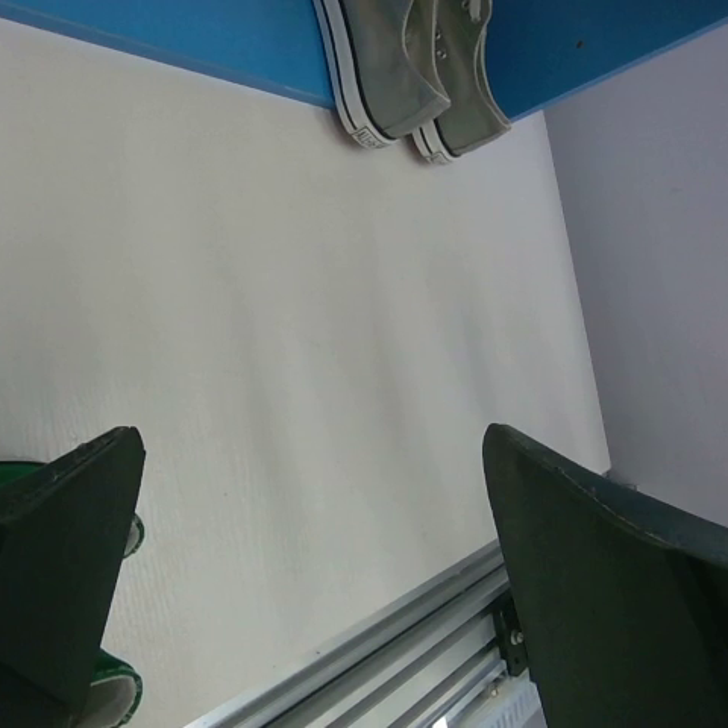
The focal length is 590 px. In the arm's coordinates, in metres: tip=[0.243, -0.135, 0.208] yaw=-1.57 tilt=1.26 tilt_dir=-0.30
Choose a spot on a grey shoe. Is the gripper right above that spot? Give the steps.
Grey shoe: at (378, 41)
Spot straight below the gripper: (43, 481)
Gap right in the picture ≈ 0.183 m
Gap up in the picture ≈ 0.334 m
Picture right, in the arm's axes = (cos(yaw), sin(yaw)) = (cos(-1.57), sin(-1.57)) = (0.001, -1.000)
Picture up, in the arm's axes = (-sin(yaw), cos(yaw)) = (1.000, 0.001)
Move = gap right × picture right + gap up × picture up = 0.183 × (0.001, -1.000) + 0.334 × (1.000, 0.001) = (0.334, -0.183) m
Target = tip + move = (0.243, -0.135) + (0.334, -0.183) = (0.577, -0.318) m
Distance to move = √(0.334² + (-0.183)²) = 0.381 m
Lined up (within 0.02 m)? 0.381 ≥ 0.02, so no
